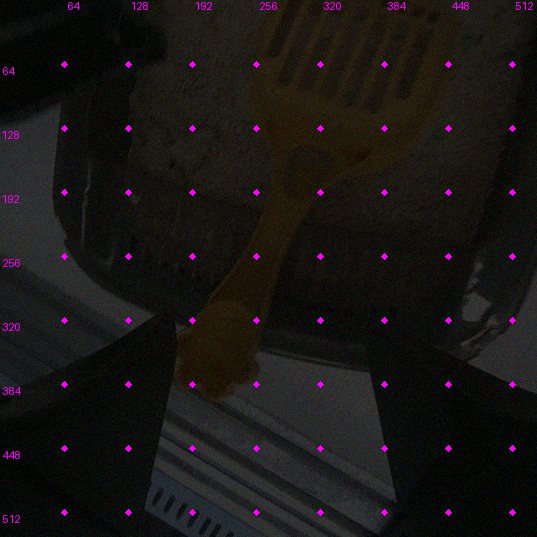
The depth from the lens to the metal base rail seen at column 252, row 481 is 32.5 cm.
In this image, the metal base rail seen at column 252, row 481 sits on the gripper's left.
